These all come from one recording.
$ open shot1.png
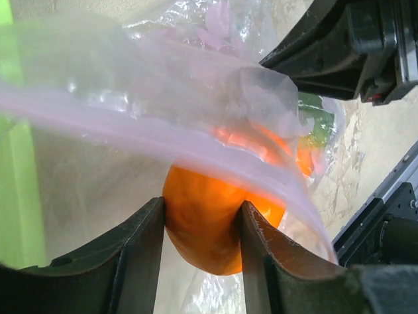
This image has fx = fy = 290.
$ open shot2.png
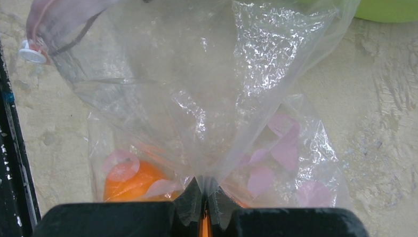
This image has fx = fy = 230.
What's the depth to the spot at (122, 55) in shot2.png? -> Close to 22.8 centimeters.
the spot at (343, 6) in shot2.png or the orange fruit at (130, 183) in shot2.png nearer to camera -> The orange fruit at (130, 183) in shot2.png.
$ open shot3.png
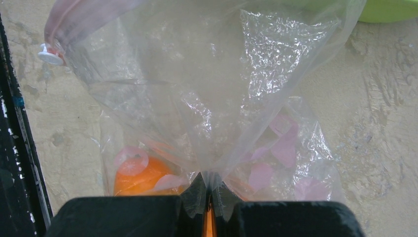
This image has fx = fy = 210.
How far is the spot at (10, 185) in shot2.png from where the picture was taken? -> It's about 21.7 centimeters away.
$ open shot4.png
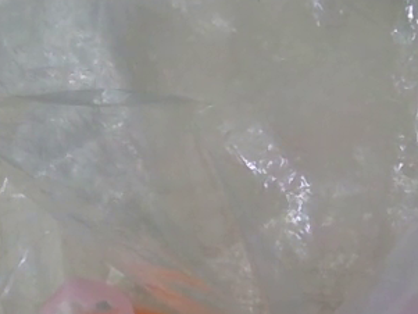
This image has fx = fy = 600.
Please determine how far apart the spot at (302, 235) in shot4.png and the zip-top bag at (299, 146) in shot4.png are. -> approx 3.3 centimeters
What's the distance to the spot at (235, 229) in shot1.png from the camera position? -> Estimated at 13.9 centimeters.
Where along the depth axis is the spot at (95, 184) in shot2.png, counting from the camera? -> Around 22.1 centimeters.
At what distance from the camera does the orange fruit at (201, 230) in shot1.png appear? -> It's about 13.5 centimeters away.
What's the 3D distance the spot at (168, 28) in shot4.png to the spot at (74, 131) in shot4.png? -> They're about 5.1 centimeters apart.
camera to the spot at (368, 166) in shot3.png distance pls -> About 23.4 centimeters.
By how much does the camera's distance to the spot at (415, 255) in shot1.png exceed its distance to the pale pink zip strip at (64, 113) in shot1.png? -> I'd say 14.1 centimeters.
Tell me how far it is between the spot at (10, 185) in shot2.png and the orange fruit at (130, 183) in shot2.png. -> 13.2 centimeters
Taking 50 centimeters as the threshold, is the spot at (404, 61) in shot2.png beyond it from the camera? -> no
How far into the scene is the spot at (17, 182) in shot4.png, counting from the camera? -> About 23.5 centimeters.
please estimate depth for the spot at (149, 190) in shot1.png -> I'd estimate 23.4 centimeters.
